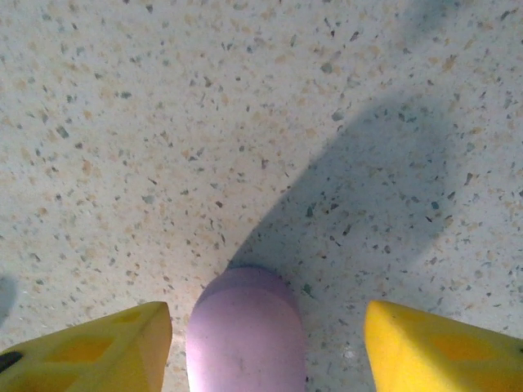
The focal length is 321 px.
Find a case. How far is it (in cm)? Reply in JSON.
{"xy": [245, 335], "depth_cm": 9.8}
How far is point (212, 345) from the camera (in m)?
0.099
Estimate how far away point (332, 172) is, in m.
0.120
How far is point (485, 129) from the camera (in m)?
0.117
